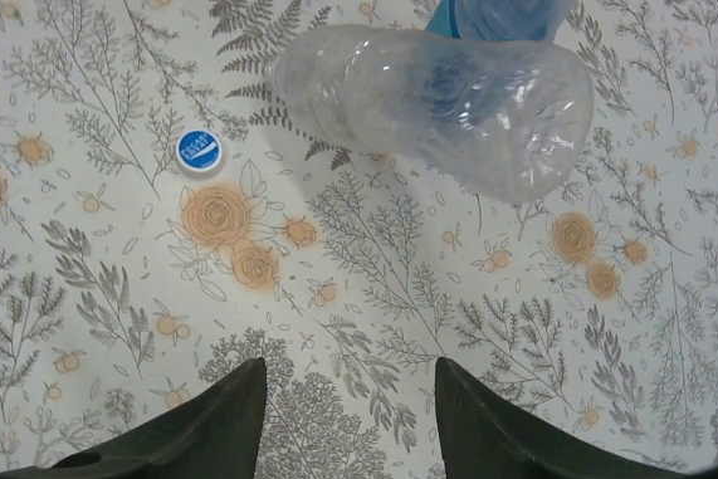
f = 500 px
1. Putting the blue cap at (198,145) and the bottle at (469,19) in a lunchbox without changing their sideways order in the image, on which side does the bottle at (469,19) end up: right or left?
right
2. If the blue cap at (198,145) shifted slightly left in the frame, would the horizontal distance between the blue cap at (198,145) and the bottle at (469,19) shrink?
no
